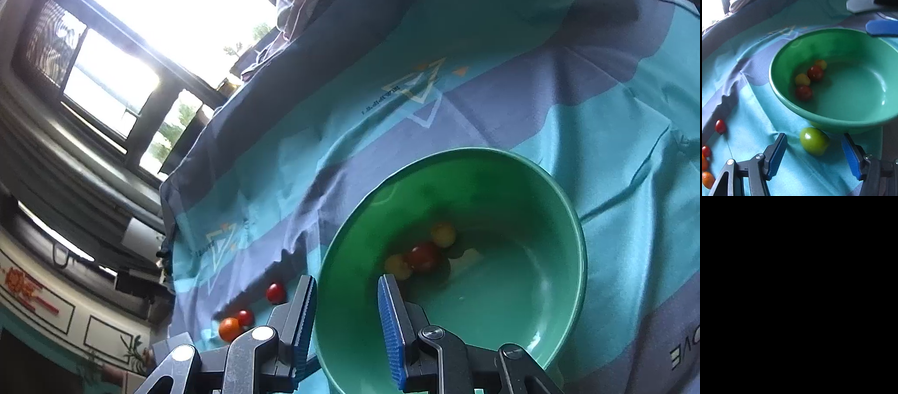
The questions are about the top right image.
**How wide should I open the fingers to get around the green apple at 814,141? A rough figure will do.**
0.04 m

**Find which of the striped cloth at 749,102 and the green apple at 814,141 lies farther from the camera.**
the striped cloth

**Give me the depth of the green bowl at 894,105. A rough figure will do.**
0.12 m

